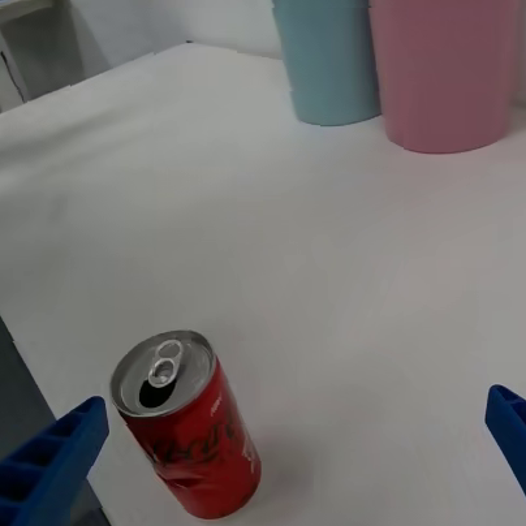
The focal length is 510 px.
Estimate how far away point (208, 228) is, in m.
0.530
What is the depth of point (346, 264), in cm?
44.4
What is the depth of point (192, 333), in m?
0.258
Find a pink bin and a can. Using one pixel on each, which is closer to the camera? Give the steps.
Pink bin: at (443, 13), depth ≈ 47.7 cm
Can: at (179, 401), depth ≈ 22.8 cm
Depths: 22.8 < 47.7
Closer to the camera: can
